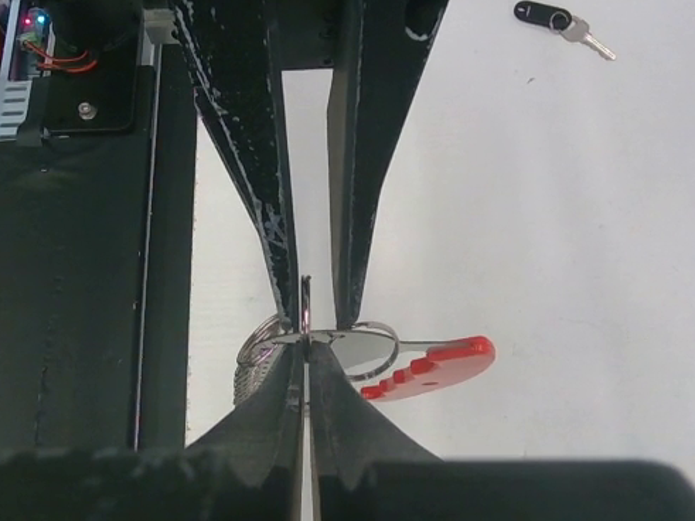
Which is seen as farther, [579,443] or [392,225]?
[392,225]

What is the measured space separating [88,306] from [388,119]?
323 millimetres

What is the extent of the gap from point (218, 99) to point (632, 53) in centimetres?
47.4

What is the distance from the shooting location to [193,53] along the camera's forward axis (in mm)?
111

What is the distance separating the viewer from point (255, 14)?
0.357ft

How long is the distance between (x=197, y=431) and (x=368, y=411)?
0.291 m

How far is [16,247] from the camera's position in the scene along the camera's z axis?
1.272 ft

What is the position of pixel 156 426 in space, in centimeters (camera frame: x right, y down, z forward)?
(-12.8, 11.1, 35.5)

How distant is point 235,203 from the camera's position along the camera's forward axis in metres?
0.415

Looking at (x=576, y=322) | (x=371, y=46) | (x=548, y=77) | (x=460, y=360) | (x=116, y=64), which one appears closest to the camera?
(x=371, y=46)

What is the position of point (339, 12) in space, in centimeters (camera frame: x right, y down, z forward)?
(-0.2, -5.4, 12.3)

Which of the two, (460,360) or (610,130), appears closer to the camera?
(460,360)

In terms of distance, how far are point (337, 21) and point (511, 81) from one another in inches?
15.01

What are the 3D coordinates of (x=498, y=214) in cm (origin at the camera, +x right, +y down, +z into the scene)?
(11.3, -3.4, 42.5)

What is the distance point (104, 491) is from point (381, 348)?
0.457 feet

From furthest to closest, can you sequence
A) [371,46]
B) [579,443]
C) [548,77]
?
1. [548,77]
2. [579,443]
3. [371,46]

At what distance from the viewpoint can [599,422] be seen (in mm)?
374

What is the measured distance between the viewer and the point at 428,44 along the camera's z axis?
0.118 metres

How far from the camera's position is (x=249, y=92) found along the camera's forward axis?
117 millimetres

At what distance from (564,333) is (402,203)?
0.148 metres

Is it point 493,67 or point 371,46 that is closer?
point 371,46

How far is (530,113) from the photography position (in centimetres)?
45.8

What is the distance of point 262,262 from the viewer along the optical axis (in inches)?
15.72
